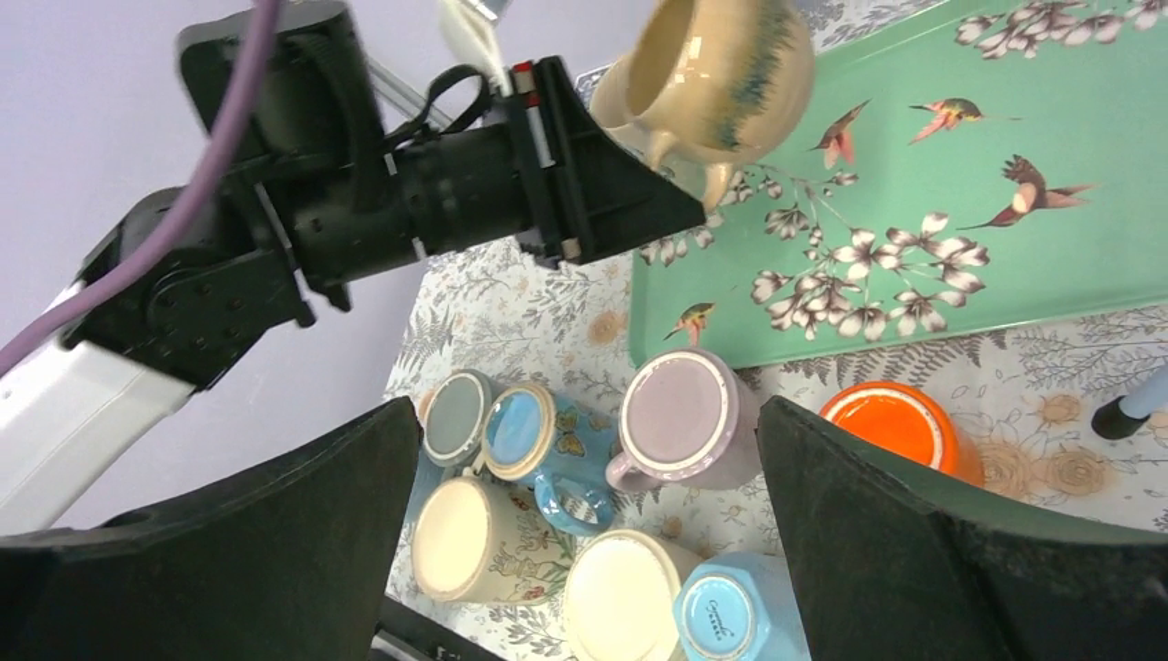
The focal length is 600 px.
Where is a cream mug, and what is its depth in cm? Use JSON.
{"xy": [488, 551], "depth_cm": 47.5}
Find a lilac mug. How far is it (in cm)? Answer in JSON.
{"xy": [692, 405], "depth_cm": 43.6}
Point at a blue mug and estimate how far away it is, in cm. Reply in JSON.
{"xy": [548, 439], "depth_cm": 47.3}
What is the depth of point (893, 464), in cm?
9.7
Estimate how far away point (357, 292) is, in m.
0.89
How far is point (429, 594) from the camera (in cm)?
49.3
